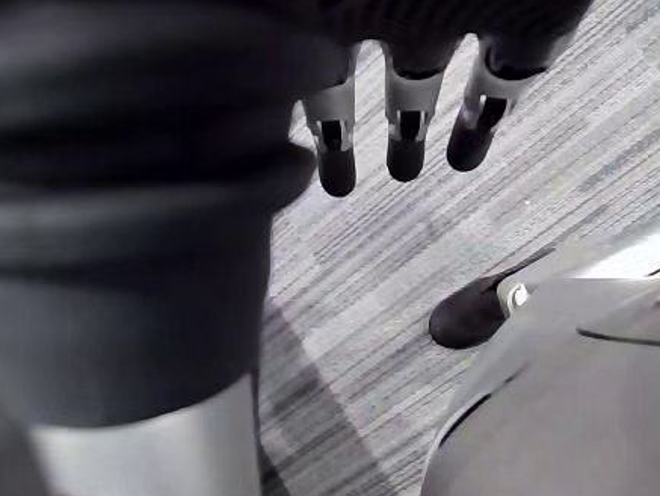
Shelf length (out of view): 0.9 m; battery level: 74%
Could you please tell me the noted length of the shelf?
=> 0.9 m
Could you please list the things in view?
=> Robotic fingers, striped floor, dark rounded shape, smooth grey part
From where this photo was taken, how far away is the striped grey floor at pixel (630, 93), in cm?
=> 56.5 cm
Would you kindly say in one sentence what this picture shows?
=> It shows a close-up view of a robotic hand's black-tipped fingers over a striped grey floor, with a large dark shape on the left.
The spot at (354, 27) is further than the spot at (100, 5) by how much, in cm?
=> 2.5 cm
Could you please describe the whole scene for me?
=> A robotic hand with dark-tipped, jointed fingers is seen up close above a grey floor with a streaky, striped pattern. A large, blurry dark shape with a pale section below it fills the left side. A smooth grey part takes up the lower right corner.
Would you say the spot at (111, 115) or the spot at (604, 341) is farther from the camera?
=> The spot at (604, 341)
